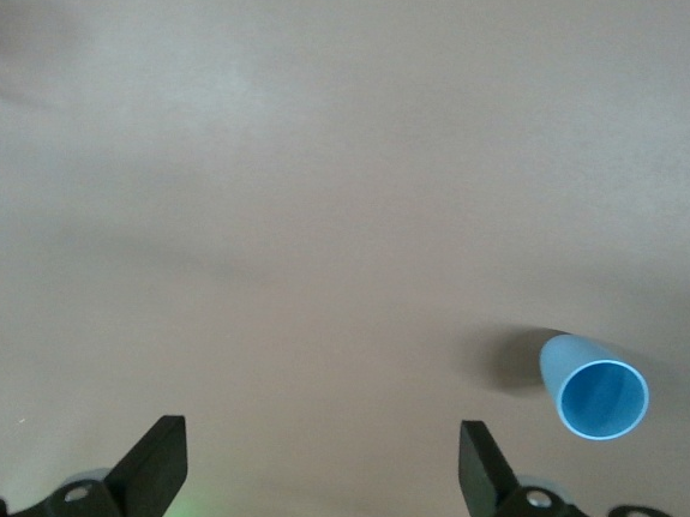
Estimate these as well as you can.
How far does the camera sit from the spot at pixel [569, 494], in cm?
~53.5 centimetres

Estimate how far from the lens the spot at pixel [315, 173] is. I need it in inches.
~20.0 inches

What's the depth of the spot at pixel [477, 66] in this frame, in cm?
~46.6 centimetres

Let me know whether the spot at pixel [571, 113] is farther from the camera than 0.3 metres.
yes

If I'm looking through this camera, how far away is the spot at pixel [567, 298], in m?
~0.495 metres

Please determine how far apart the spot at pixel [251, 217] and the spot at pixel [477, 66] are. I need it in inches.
~11.2 inches

